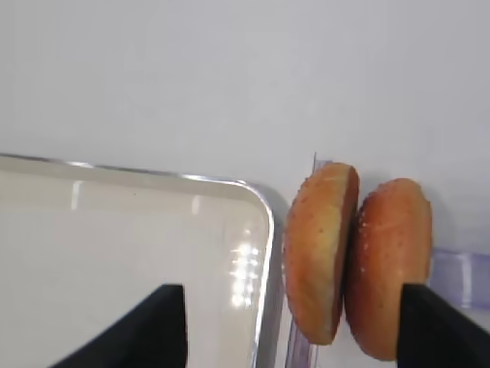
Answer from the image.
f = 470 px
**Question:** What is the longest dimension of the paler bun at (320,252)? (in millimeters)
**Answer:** 83 mm

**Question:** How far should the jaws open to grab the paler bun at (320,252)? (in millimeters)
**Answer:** 28 mm

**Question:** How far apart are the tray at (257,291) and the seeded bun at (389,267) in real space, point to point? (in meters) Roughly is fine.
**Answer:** 0.12 m

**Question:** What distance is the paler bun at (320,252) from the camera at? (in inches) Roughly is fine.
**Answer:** 8 in

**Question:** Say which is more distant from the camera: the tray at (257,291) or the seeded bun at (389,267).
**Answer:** the tray

